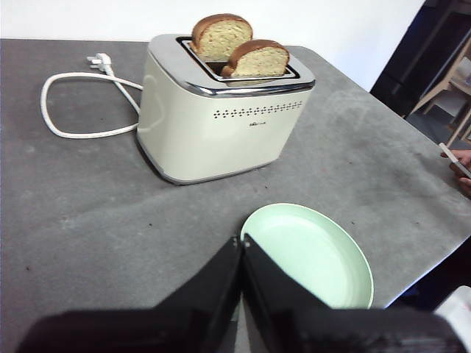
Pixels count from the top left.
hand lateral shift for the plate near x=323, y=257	right 12.4 cm
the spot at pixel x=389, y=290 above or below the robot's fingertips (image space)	below
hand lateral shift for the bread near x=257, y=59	right 2.2 cm
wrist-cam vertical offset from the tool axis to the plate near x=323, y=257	down 21.8 cm
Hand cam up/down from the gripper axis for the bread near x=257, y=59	up
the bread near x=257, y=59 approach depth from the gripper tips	35.8 cm
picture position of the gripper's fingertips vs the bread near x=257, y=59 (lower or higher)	lower
